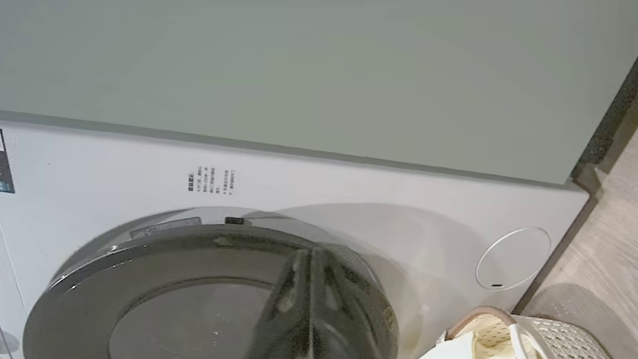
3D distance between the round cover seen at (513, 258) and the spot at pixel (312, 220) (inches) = 12.0
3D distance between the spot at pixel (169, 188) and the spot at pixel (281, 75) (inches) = 6.4
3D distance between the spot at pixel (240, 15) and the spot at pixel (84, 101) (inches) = 6.2
